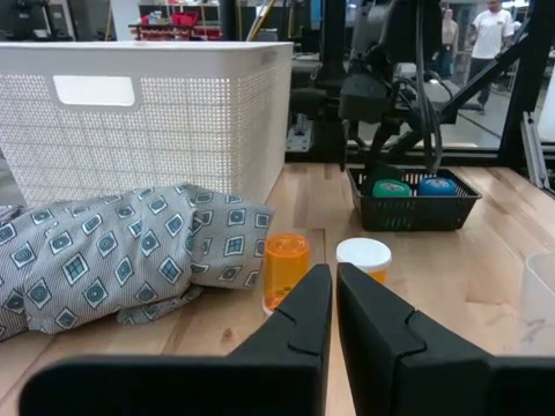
Prompt: Could you estimate how far the orange bottle at (287, 265) is from the camera?
Response: 312 millimeters

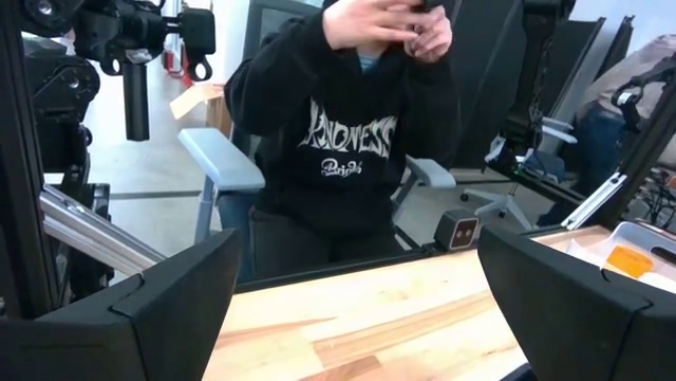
Prompt: Could you estimate how far the black hoodie at (354, 139) is from the camera?
Response: 609 millimeters

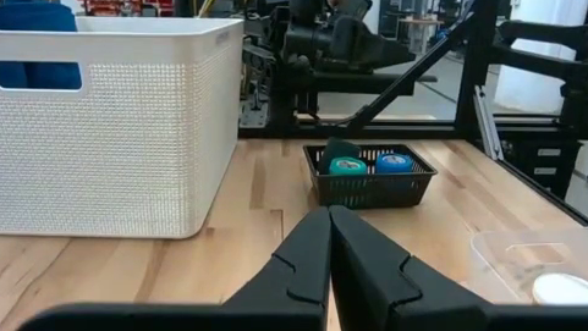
Prompt: Could you estimate how far the spot at pixel (430, 221) is from the camera?
Response: 497 millimeters

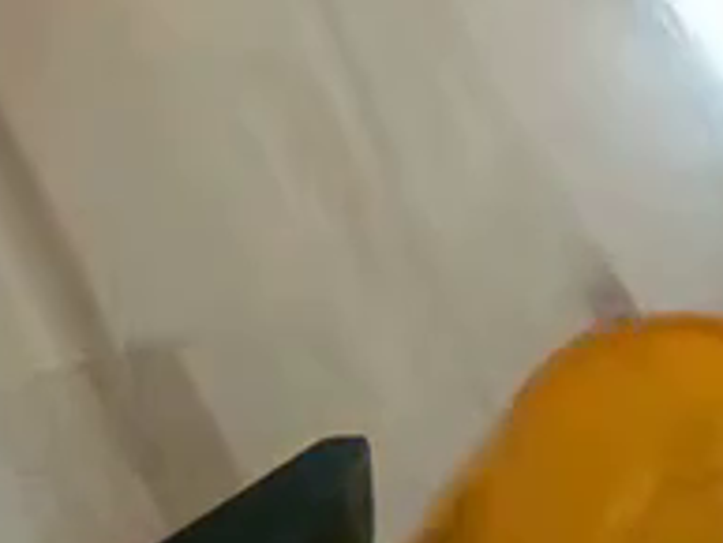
Prompt: Could you estimate how far the spot at pixel (590, 413) is from the camera?
Response: 101 millimeters

